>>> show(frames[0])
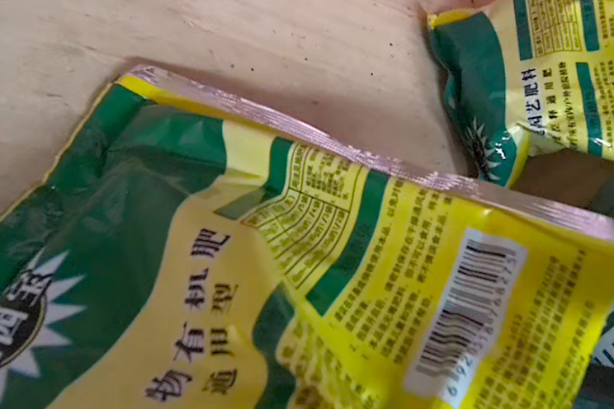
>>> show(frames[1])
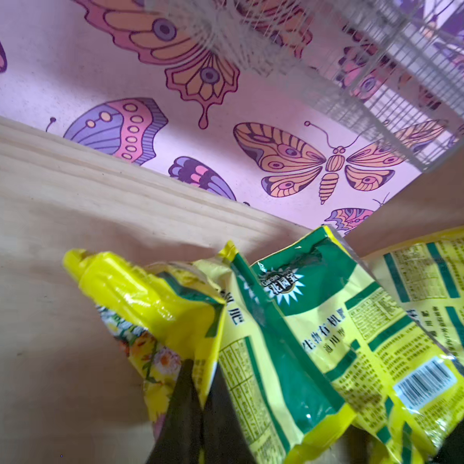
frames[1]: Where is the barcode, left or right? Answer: right
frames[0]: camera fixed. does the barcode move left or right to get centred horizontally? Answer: left
